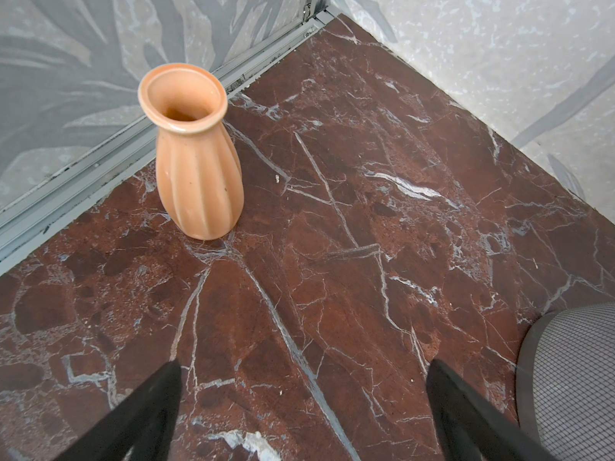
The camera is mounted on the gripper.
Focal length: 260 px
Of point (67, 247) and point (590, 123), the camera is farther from point (590, 123).
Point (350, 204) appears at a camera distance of 0.279 m.
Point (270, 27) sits 0.401 m from the camera.
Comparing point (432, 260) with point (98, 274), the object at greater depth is point (432, 260).
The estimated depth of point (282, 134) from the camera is 0.289 m.
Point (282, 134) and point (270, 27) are 0.228 m apart.
